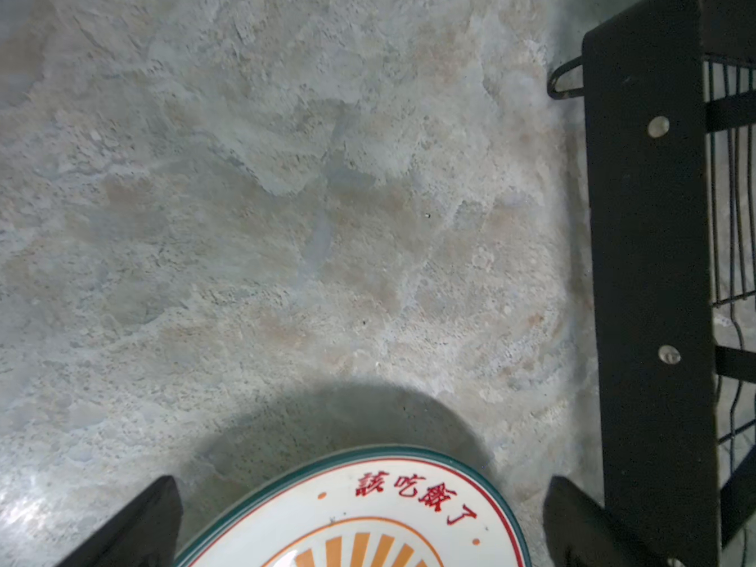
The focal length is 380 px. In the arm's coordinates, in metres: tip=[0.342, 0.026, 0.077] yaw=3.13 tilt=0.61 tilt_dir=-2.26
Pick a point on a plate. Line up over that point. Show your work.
Plate: at (386, 526)
Spot straight below the gripper: (290, 407)
Error right in the image ≈ 0.043 m
Error up in the image ≈ -0.054 m
Image right, in the arm's axes = (cos(yaw), sin(yaw)) = (cos(3.13), sin(3.13)) = (-1.000, 0.012)
Image up, in the arm's axes = (-sin(yaw), cos(yaw)) = (-0.012, -1.000)
Move = error right × image right + error up × image up = 0.043 × (-1.000, 0.012) + (-0.054) × (-0.012, -1.000) = (-0.042, 0.055) m
New position = tip + move = (0.342, 0.026) + (-0.042, 0.055) = (0.300, 0.081) m
Distance to move = √((-0.042)² + 0.055²) = 0.069 m
Lined up before the move (within 0.02 m)? 0.069 ≥ 0.02, so no
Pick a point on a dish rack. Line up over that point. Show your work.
Dish rack: at (689, 99)
Spot straight below the gripper: (290, 407)
Error right in the image ≈ 0.148 m
Error up in the image ≈ 0.119 m
Image right, in the arm's axes = (cos(yaw), sin(yaw)) = (cos(3.13), sin(3.13)) = (-1.000, 0.012)
Image up, in the arm's axes = (-sin(yaw), cos(yaw)) = (-0.012, -1.000)
Move = error right × image right + error up × image up = 0.148 × (-1.000, 0.012) + 0.119 × (-0.012, -1.000) = (-0.149, -0.117) m
New position = tip + move = (0.342, 0.026) + (-0.149, -0.117) = (0.193, -0.091) m
Distance to move = √((-0.149)² + (-0.117)²) = 0.189 m
Lined up before the move (within 0.02 m)? 0.189 ≥ 0.02, so no
